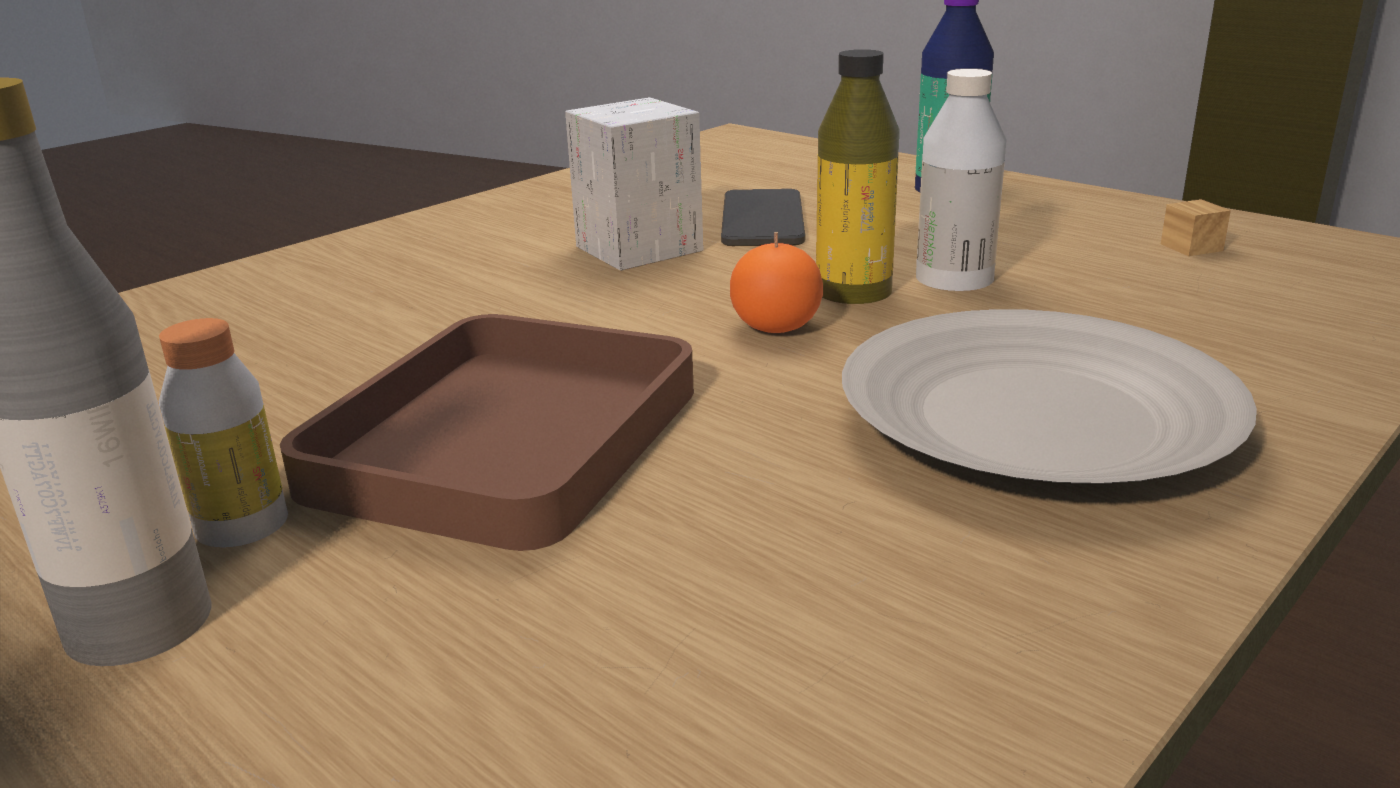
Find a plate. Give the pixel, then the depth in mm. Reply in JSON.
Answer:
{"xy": [1049, 396], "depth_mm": 656}

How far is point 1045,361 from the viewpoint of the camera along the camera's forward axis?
694mm

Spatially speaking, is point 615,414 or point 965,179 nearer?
point 615,414

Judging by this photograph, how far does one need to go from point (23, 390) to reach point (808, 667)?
1.032ft

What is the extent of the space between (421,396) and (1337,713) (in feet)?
4.037

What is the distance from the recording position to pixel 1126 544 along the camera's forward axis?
0.524 meters

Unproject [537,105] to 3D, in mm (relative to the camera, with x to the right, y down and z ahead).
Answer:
(-548, -973, 3791)

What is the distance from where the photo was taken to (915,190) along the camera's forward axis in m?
1.062

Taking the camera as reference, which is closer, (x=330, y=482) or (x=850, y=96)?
(x=330, y=482)

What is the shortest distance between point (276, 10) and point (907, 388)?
4172 mm

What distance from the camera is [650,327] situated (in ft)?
2.555

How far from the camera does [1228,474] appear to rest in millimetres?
578

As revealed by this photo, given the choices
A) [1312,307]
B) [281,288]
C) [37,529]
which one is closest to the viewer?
[37,529]

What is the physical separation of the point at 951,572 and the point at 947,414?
150mm

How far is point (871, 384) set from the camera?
0.648m

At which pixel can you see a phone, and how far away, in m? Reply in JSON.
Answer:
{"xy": [762, 217], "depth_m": 0.973}

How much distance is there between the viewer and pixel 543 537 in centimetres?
53.4

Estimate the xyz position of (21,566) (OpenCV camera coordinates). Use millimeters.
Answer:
(-323, 82, 535)

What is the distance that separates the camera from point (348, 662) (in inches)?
18.28
